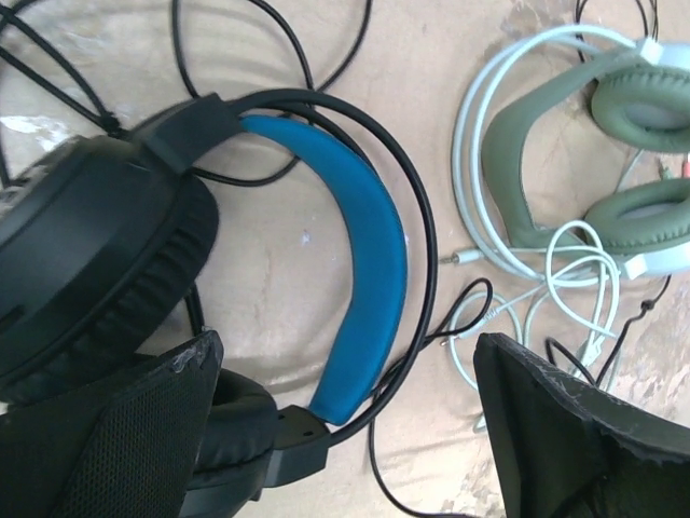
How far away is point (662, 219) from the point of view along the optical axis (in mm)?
313

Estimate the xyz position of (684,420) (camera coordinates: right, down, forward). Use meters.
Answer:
(0.412, 0.196, 0.524)

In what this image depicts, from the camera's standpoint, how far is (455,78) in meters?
0.311

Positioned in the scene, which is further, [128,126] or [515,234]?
[515,234]

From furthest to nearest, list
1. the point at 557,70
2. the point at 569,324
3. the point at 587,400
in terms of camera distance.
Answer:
the point at 569,324, the point at 557,70, the point at 587,400

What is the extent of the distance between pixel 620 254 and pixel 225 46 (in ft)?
0.990

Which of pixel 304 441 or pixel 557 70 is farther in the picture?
pixel 557 70

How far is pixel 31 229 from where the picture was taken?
0.141m

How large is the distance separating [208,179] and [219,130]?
2.52 inches

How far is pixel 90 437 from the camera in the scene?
3.20 inches

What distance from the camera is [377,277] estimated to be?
0.266 meters

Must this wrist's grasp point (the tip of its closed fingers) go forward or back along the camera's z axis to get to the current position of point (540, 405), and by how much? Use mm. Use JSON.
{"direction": "back", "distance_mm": 54}

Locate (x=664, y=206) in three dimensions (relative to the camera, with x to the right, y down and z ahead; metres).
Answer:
(0.255, -0.042, 0.348)

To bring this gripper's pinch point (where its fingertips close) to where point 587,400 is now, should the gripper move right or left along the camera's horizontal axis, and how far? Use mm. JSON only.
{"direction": "right", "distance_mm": 44}

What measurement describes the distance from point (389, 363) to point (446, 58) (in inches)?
8.21

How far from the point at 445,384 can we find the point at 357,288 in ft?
0.382

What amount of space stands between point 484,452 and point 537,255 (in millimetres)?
167

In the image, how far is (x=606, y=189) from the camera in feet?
1.314

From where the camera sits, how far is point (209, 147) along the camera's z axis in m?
0.184

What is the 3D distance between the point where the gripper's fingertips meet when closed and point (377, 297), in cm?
11.9

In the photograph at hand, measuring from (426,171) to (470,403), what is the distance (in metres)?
0.182

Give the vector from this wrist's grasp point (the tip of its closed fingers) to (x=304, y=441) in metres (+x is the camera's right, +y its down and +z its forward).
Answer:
(-0.023, 0.061, 0.073)

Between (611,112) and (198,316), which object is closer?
(198,316)

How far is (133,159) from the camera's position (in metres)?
0.160

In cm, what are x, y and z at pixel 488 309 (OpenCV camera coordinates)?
(11.1, 3.9, 34.9)

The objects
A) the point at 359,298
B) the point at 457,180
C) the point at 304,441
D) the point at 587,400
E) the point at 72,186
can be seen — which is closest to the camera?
the point at 587,400

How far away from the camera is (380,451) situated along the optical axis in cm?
31.9
